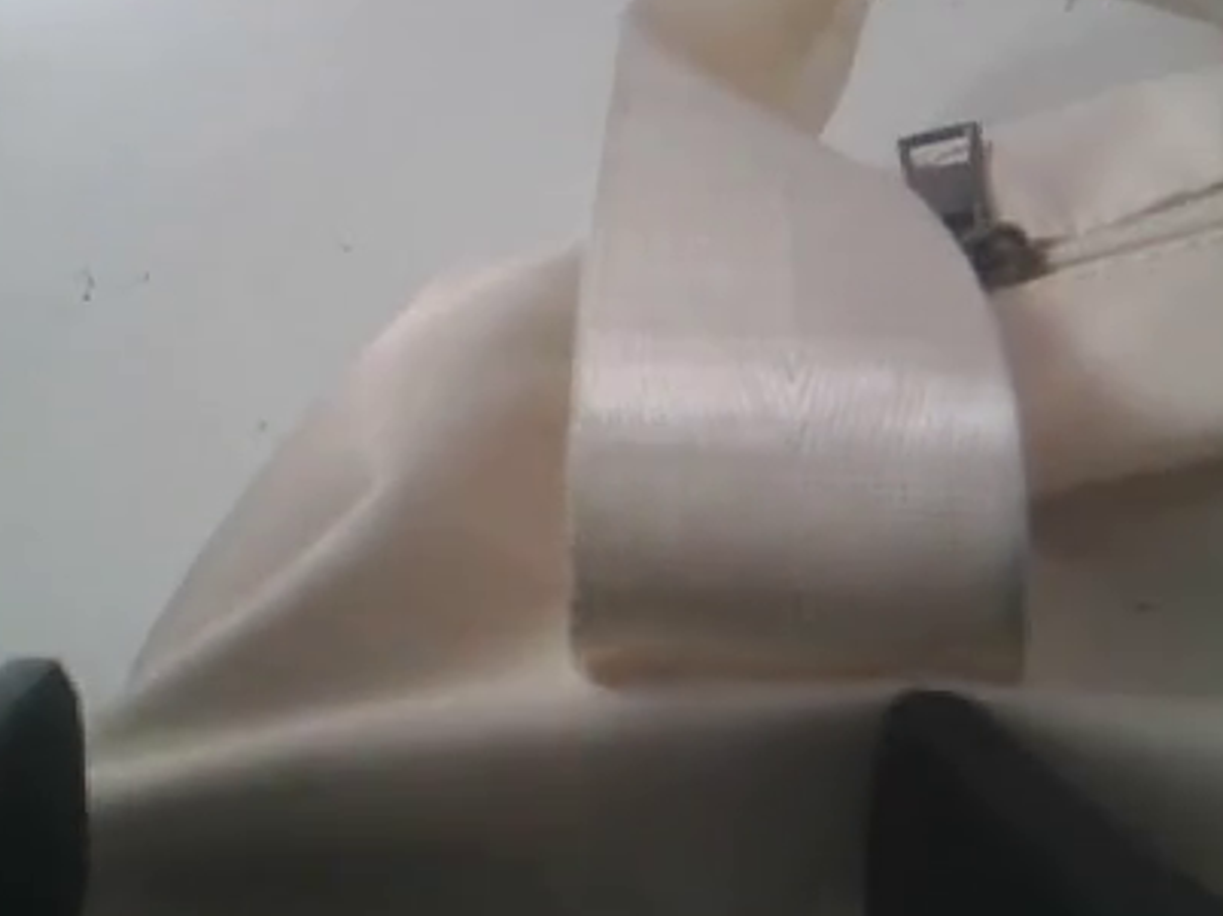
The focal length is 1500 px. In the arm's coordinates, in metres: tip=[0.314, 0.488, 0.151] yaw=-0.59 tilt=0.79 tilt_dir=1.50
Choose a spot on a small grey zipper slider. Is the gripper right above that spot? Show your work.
Small grey zipper slider: at (947, 165)
Spot straight below the gripper: (861, 837)
Gap right in the image ≈ 0.031 m
Gap up in the image ≈ 0.083 m
Image right, in the arm's axes = (cos(yaw), sin(yaw)) = (cos(-0.59), sin(-0.59)) = (0.831, -0.556)
Image up, in the arm's axes = (-sin(yaw), cos(yaw)) = (0.556, 0.831)
Move = gap right × image right + gap up × image up = 0.031 × (0.831, -0.556) + 0.083 × (0.556, 0.831) = (0.072, 0.052) m
Target = tip + move = (0.314, 0.488) + (0.072, 0.052) = (0.386, 0.540) m
Length of the move = √(0.072² + 0.052²) = 0.089 m
Lined up (within 0.02 m)? 0.089 ≥ 0.02, so no
